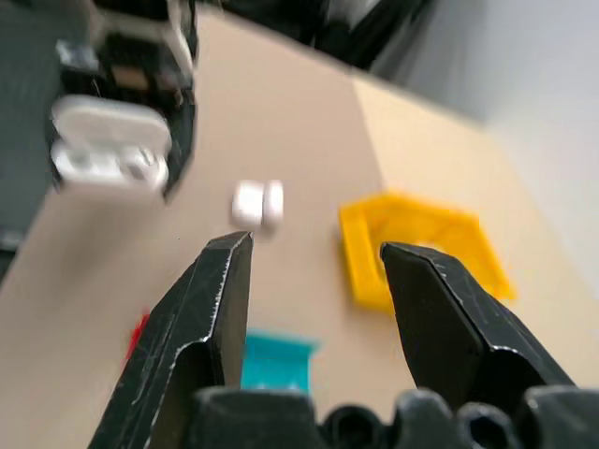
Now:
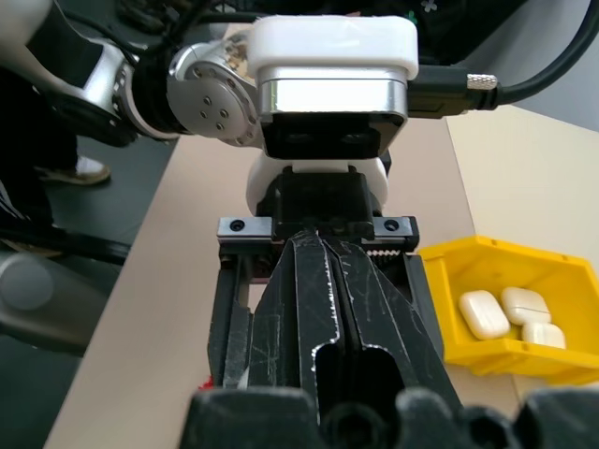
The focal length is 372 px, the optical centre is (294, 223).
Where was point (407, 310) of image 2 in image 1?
on the gripper
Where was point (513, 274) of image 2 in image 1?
[420, 228]
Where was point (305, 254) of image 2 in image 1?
on the gripper
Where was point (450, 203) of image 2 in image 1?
[366, 180]
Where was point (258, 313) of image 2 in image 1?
on the gripper
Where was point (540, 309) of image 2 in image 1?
hidden
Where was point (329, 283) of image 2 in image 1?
on the gripper
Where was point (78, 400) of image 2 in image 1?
out of view
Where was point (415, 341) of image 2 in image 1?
on the gripper
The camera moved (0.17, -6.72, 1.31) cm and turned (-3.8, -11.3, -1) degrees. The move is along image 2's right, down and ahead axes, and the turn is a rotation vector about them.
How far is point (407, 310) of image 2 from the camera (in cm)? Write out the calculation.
Same point in image 1: it moves with the camera, so can't triangulate
Depth ≈ 6.8 cm
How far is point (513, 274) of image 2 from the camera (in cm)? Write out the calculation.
Same point in image 1: (420, 228)
Lens distortion: small
Corrected for the turn = (420, 228) rotated by (3.8, 11.3, 1) degrees = (509, 206)
Shift in y = 206 − 274 = -68 px
Pixels from centre = 206 − 223 = -17 px
Depth = (focal length × move down − pixels from centre × move ahead) ÷ shift = (372 × (-6.72) − (-17) × 1.31) ÷ (-68) = (-2499.84 − (-22.27)) ÷ (-68) = -2477.57 ÷ (-68) = 36.4 cm
